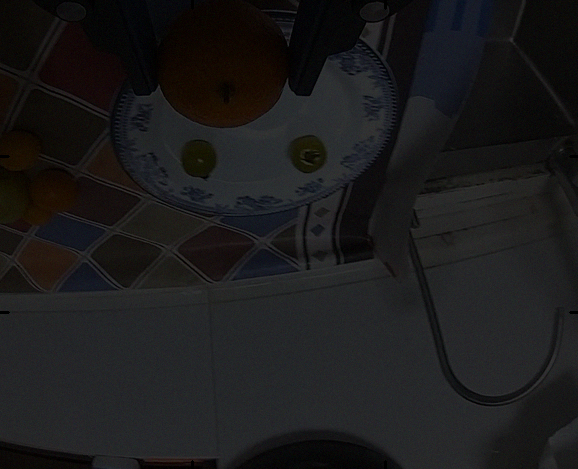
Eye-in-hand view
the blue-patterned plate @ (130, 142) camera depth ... 27.2 cm
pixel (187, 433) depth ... 38.6 cm
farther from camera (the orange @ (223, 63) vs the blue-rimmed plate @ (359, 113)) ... The blue-rimmed plate
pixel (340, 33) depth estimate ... 8.6 cm
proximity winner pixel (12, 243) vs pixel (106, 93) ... Pixel (106, 93)
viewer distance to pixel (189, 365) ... 42.4 cm
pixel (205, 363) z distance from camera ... 42.6 cm
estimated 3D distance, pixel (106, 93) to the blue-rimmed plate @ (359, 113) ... 19.1 cm
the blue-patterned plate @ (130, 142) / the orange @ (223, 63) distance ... 20.6 cm
